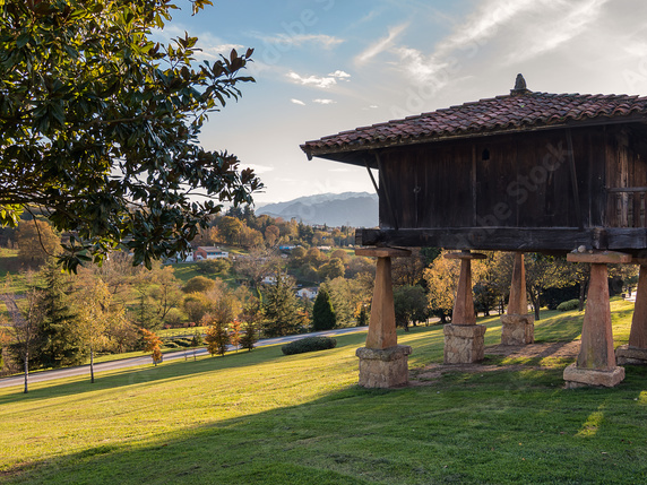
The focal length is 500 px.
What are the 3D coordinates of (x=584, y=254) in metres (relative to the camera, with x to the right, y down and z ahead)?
(4.83, 0.23, 8.78)

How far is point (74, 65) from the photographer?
5.79 m

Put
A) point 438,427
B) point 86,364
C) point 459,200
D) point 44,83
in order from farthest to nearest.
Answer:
point 86,364, point 459,200, point 438,427, point 44,83

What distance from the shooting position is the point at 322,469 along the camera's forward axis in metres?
6.03

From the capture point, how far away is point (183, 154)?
19.7 feet

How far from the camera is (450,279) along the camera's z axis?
33.4 meters

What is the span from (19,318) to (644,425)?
138 ft

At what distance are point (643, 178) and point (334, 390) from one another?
878 cm

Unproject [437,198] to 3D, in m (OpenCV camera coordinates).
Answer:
(2.53, -0.96, 10.77)

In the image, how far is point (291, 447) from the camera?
7.30 m

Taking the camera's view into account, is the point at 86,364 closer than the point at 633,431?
No

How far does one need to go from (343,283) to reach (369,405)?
4280 centimetres

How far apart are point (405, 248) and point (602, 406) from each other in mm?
5044

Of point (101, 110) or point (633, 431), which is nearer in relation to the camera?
point (101, 110)

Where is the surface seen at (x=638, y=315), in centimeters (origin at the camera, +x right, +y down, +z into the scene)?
(773, 180, 1150)

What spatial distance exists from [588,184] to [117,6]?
8.04m

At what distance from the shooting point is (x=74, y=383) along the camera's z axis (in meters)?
25.7

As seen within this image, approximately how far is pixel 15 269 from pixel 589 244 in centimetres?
7097

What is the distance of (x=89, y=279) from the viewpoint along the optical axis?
40.8 m

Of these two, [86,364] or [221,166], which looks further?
[86,364]

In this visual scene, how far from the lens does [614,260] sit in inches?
332

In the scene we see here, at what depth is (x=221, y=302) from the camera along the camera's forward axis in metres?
43.9

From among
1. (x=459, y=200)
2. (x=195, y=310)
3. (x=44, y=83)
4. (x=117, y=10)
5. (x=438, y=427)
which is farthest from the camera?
(x=195, y=310)
